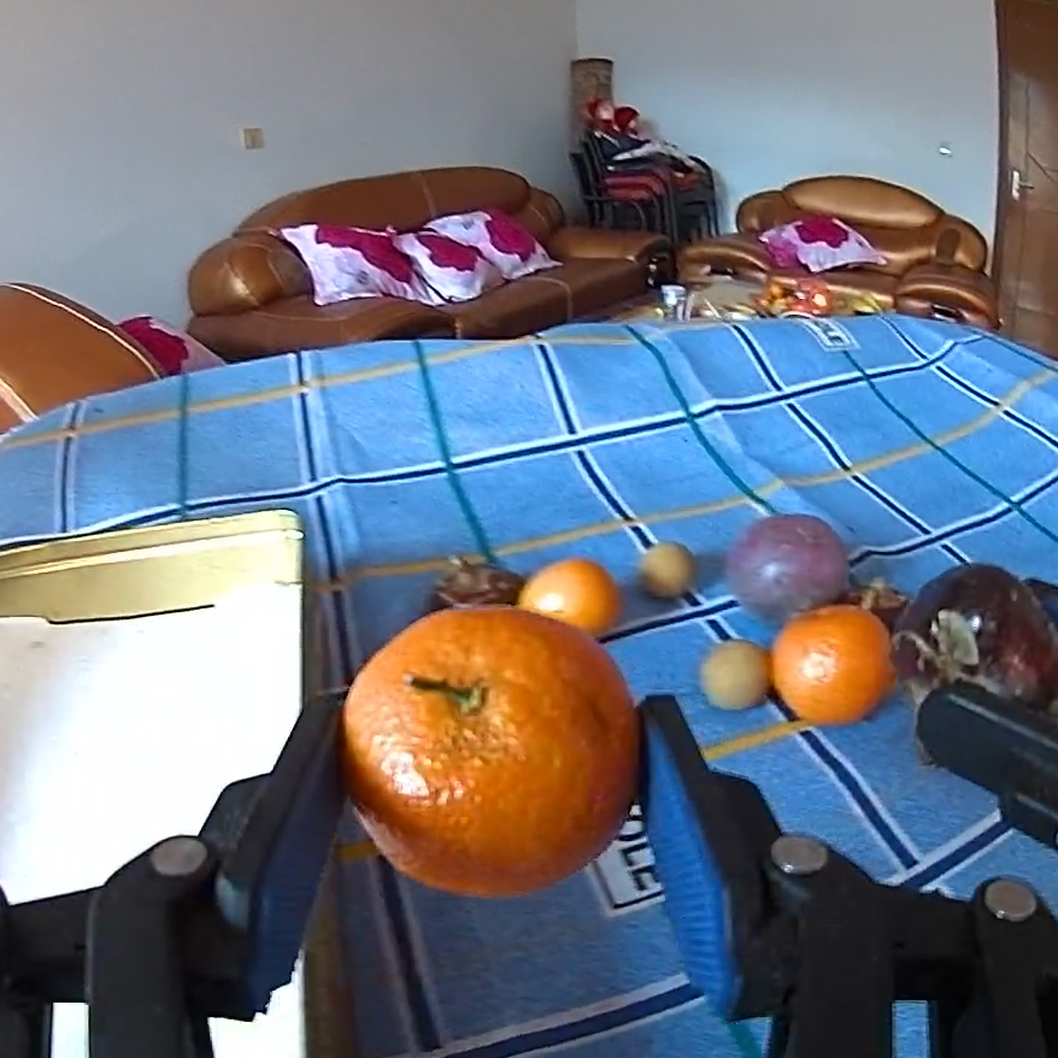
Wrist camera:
1. Looking at the large mandarin located at (492, 748), how wide is it?
A) 4.4 cm
B) 1.4 cm
C) 2.4 cm
D) 0.8 cm
A
2. Find the distance between the smaller mandarin located at (832, 664) and the camera.
A) 12.0 cm
B) 23.4 cm
C) 6.1 cm
D) 3.1 cm
B
3. Depth to the blue checked tablecloth located at (812, 439), please.
A) 20.0 cm
B) 95.5 cm
C) 43.8 cm
C
4. Find the depth of the large mandarin located at (492, 748).
A) 9.7 cm
B) 6.8 cm
C) 13.8 cm
A
5. Camera-wise, the dark mangosteen located at (986, 630) or the small orange fruit located at (569, 593), which is closer?
A) the small orange fruit
B) the dark mangosteen
B
6. Please report the distance between the lens and the purple passion fruit located at (787, 568).
A) 39.4 cm
B) 27.9 cm
C) 55.8 cm
B
